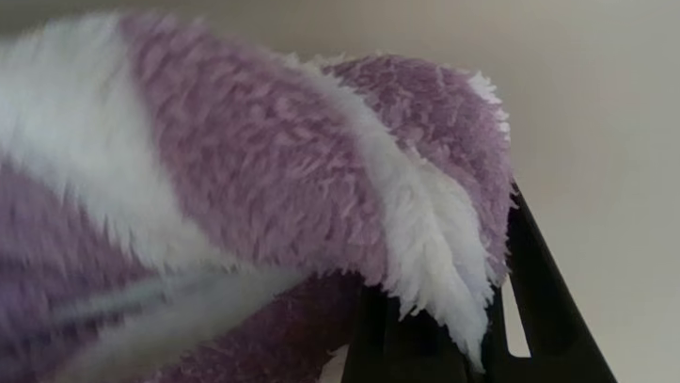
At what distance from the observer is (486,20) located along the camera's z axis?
0.15 meters

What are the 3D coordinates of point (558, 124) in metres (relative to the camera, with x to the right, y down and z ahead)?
(0.058, -0.018, 0.157)

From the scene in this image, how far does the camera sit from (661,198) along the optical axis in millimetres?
159

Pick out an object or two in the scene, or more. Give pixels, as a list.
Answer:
- towel (211, 164)

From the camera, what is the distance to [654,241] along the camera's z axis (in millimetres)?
160

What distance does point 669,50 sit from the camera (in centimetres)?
15.3

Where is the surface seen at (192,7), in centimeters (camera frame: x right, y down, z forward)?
(-3.5, -4.4, 14.9)

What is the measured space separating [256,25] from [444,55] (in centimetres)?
4.8

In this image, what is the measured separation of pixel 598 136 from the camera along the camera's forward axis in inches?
6.20

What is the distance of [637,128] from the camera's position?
157mm

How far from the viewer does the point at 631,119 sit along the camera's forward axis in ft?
0.52

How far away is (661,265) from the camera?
16.1 centimetres
